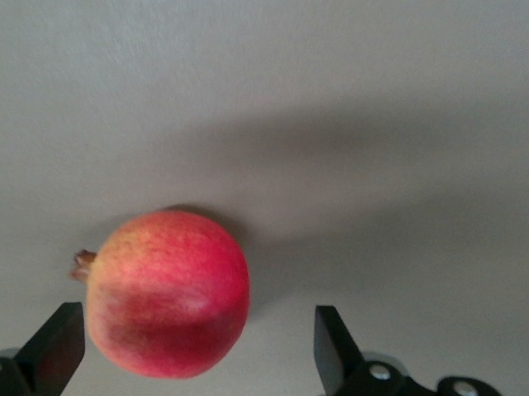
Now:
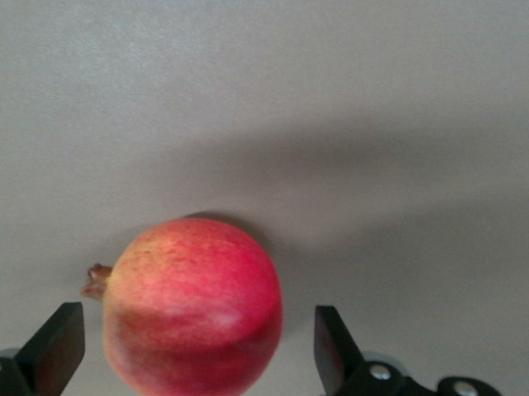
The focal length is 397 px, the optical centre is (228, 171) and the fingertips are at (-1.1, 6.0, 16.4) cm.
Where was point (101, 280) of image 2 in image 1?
[86, 265]
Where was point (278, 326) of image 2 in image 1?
[244, 309]
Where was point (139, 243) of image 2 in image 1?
[120, 233]
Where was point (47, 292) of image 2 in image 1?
[38, 273]
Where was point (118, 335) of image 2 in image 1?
[100, 315]
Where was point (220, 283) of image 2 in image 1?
[190, 272]
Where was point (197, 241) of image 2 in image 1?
[173, 233]
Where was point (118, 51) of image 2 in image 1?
[107, 52]
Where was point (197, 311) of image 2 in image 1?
[169, 297]
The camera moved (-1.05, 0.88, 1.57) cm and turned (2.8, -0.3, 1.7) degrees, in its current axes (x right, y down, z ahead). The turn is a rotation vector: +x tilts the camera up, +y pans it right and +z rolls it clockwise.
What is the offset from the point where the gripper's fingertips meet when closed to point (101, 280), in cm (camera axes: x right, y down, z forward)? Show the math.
Same point in image 1: (86, 265)
Lens distortion: small
Corrected for the turn = (86, 265) rotated by (-2.8, 0.3, -1.7) degrees = (90, 290)
Parallax in x = 90 − 101 = -11 px
Pixels from centre = 90 − 228 = -138 px
Depth = (focal length × move right − pixels from centre × move ahead) / parallax = (397 × (-1.05) − (-138) × 1.57) / (-11) = (-416.85 − (-216.66)) / (-11) = -200.19 / (-11) = 18.2 cm
Right of the camera = (x − centre x) × depth / focal length = (101 − 228) × 18.2 / 397 = -5.8 cm
Down from the camera = (y − centre y) × depth / focal length = (280 − 171) × 18.2 / 397 = 5.0 cm
Offset = (right, down, depth) − fingertips = (-5.8, 5.0, 18.2) − (-1.1, 6.0, 16.4) = (-4.7, -1.0, 1.8) cm
Is that point where the fingertips would close? no
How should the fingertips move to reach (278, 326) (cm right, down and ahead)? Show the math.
Same point in image 1: (244, 309)
Lens distortion: small
Corrected for the turn = (244, 309) rotated by (-2.8, 0.3, -1.7) degrees = (251, 331)
Parallax in x = 251 − 278 = -27 px
Pixels from centre = 251 − 228 = 23 px
Depth = (focal length × move right − pixels from centre × move ahead) / parallax = (397 × (-1.05) − 23 × 1.57) / (-27) = (-416.85 − 36.11) / (-27) = -452.96 / (-27) = 16.8 cm
Right of the camera = (x − centre x) × depth / focal length = (278 − 228) × 16.8 / 397 = 2.1 cm
Down from the camera = (y − centre y) × depth / focal length = (326 − 171) × 16.8 / 397 = 6.6 cm
Offset = (right, down, depth) − fingertips = (2.1, 6.6, 16.8) − (-1.1, 6.0, 16.4) = (3.2, 0.6, 0.4) cm
Is that point where the fingertips would close? maybe
